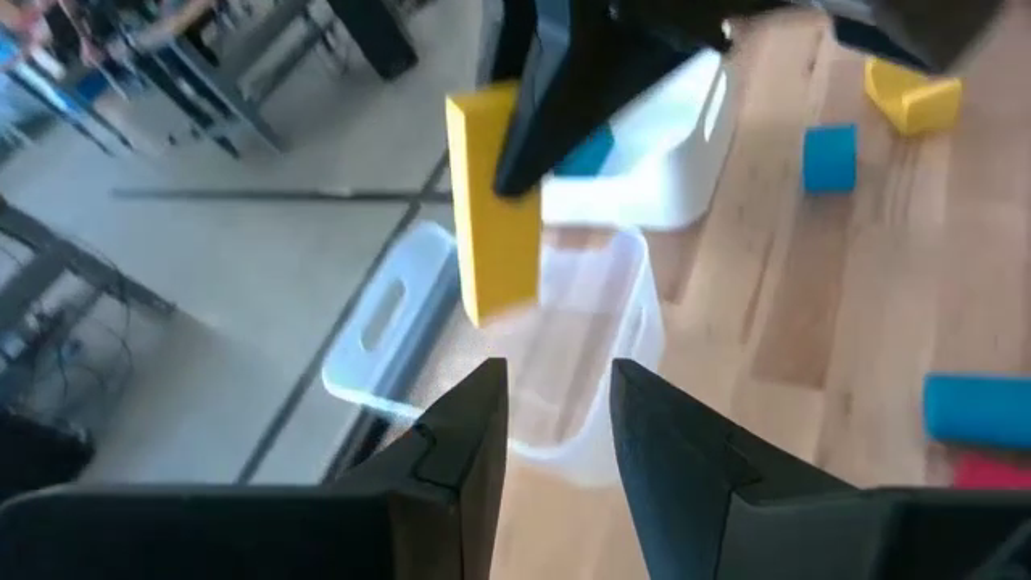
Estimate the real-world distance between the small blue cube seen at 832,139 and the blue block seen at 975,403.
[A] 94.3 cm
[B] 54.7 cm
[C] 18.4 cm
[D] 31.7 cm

C

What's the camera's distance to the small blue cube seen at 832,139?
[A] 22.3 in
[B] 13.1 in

B

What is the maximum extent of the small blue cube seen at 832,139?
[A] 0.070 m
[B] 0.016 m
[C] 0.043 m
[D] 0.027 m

C

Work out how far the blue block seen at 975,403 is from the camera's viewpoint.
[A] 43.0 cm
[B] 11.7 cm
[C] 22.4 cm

C

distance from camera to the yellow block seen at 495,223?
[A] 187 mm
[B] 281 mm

A

